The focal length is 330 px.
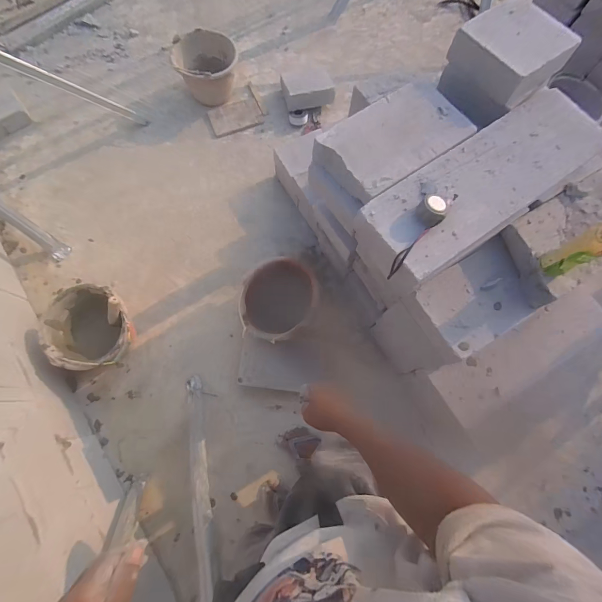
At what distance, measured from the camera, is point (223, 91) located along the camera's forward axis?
1.53 m

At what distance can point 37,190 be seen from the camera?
1.48m

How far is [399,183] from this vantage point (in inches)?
28.51

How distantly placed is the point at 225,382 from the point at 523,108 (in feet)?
3.97

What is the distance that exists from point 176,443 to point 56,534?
41.6cm

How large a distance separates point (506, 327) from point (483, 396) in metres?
0.28

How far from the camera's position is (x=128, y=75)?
5.583 feet

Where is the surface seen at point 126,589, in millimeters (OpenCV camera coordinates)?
(-185, 305, 353)

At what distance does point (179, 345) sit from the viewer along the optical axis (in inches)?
50.71

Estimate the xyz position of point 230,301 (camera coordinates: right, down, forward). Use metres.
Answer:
(-0.282, 0.003, 1.342)

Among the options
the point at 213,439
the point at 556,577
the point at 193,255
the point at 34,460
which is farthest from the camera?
the point at 193,255

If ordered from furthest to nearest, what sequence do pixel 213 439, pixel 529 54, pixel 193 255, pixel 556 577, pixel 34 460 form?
1. pixel 193 255
2. pixel 213 439
3. pixel 34 460
4. pixel 529 54
5. pixel 556 577

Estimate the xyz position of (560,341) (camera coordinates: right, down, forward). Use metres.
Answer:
(0.821, 0.130, 1.055)

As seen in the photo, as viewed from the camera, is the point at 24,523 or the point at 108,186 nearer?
the point at 24,523

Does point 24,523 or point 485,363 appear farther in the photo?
point 485,363

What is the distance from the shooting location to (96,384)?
1239 millimetres

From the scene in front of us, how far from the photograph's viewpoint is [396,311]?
0.96 m

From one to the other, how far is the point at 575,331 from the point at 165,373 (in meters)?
1.41

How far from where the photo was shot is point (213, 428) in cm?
120.1

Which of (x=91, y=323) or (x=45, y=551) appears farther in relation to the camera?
(x=91, y=323)

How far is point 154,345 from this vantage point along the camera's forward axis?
1.28 metres

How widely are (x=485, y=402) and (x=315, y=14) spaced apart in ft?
6.92

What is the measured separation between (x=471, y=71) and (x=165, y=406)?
1.38m
